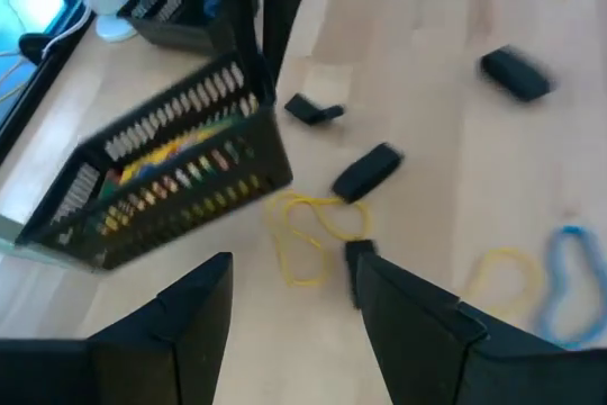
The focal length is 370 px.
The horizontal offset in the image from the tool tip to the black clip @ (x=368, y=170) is 72 mm right.
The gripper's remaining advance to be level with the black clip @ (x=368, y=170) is 178 mm.
